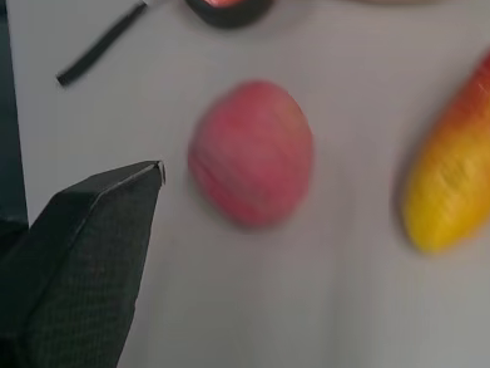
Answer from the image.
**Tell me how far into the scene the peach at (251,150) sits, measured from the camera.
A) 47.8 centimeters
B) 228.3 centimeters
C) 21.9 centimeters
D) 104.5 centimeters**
C) 21.9 centimeters

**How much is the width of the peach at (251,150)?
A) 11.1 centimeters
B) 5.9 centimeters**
B) 5.9 centimeters

